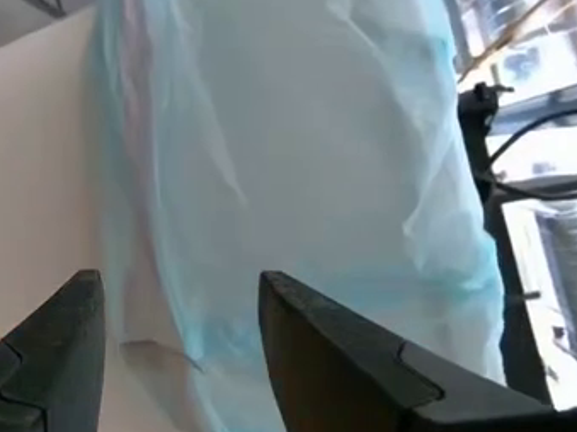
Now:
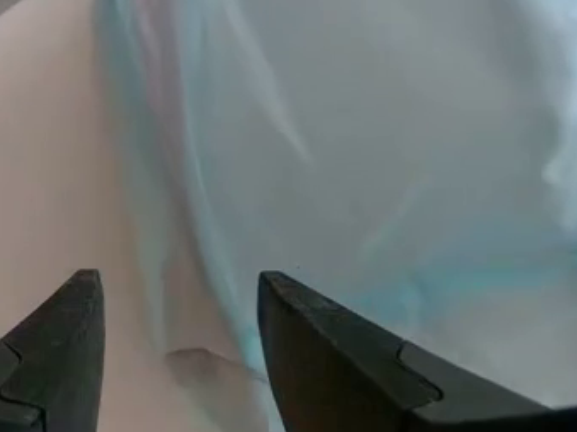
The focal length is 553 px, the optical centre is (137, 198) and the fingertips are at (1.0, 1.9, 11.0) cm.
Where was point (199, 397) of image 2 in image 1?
[147, 382]
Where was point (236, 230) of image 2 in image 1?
[187, 248]
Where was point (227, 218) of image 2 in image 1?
[181, 238]
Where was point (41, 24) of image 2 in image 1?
[37, 62]
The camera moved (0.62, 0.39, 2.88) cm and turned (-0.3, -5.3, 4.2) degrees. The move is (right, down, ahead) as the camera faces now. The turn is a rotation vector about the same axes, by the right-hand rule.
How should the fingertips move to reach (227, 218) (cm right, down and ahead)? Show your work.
Same point in image 1: (181, 238)
Lens distortion: small
With the camera's turn undone = (181, 238) rotated by (0.3, 5.3, -4.2) degrees = (236, 230)
Disparity in y = 230 - 218 = 12 px
Pixels from centre = 230 - 198 = 32 px
Depth = (focal length * move down - pixels from centre * move ahead) / disparity = (553 * 0.39 - 32 * 2.88) / 12 = (215.67 - 92.16) / 12 = 123.51 / 12 = 10.3 cm
Right of the camera = (x - centre x) * depth / focal length = (227 - 137) * 10.3 / 553 = 1.7 cm
Down from the camera = (y - centre y) * depth / focal length = (218 - 198) * 10.3 / 553 = 0.4 cm
Offset = (right, down, depth) - fingertips = (1.7, 0.4, 10.3) - (1.0, 1.9, 11.0) = (0.7, -1.5, -0.7) cm
Between the fingers? maybe
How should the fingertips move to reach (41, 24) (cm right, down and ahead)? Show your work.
Same point in image 1: (37, 62)
Lens distortion: small
With the camera's turn undone = (37, 62) rotated by (0.3, 5.3, -4.2) degrees = (79, 66)
Disparity in y = 66 - 24 = 42 px
Pixels from centre = 66 - 198 = -132 px
Depth = (focal length * move down - pixels from centre * move ahead) / disparity = (553 * 0.39 - (-132) * 2.88) / 42 = (215.67 - (-380.16)) / 42 = 595.83 / 42 = 14.2 cm
Right of the camera = (x - centre x) * depth / focal length = (41 - 137) * 14.2 / 553 = -2.5 cm
Down from the camera = (y - centre y) * depth / focal length = (24 - 198) * 14.2 / 553 = -4.5 cm
Offset = (right, down, depth) - fingertips = (-2.5, -4.5, 14.2) - (1.0, 1.9, 11.0) = (-3.5, -6.4, 3.2) cm
Between the fingers? no
